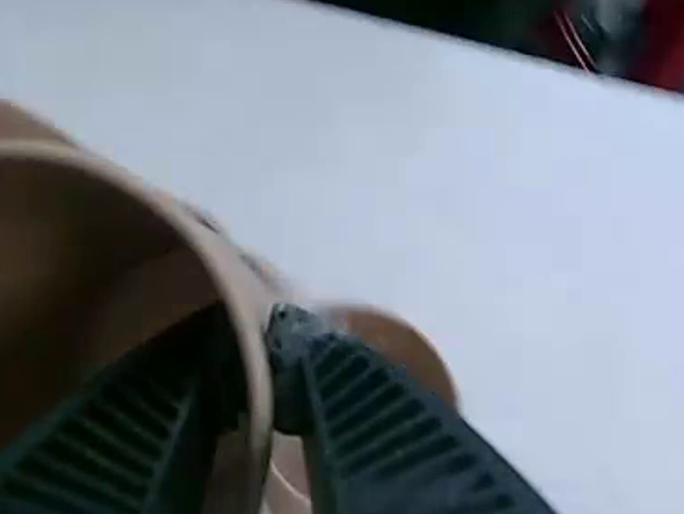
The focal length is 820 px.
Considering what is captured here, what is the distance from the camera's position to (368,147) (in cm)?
43.6

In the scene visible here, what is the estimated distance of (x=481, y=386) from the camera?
1.263 feet

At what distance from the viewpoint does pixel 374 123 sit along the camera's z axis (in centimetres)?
44.4

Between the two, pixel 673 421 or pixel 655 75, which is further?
pixel 655 75

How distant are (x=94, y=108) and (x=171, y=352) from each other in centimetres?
33.1

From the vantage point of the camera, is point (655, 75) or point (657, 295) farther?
point (655, 75)

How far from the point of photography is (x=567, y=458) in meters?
0.38

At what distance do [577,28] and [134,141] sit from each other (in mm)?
1178

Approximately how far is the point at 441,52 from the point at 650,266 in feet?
0.54

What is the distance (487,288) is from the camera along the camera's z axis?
40.9 cm

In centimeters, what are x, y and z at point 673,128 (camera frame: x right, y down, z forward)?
(18.9, -7.3, 47.5)

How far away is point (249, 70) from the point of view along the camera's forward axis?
447 mm

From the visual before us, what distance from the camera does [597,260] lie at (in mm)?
426

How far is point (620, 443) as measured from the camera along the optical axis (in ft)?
1.26

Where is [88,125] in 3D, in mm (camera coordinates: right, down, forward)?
(-130, -67, 415)

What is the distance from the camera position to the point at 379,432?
0.10 m

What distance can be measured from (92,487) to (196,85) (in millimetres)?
368

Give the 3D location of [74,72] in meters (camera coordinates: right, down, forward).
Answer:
(-0.143, -0.098, 0.428)

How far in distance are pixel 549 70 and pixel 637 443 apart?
0.707ft

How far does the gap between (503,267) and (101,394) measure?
32.8cm
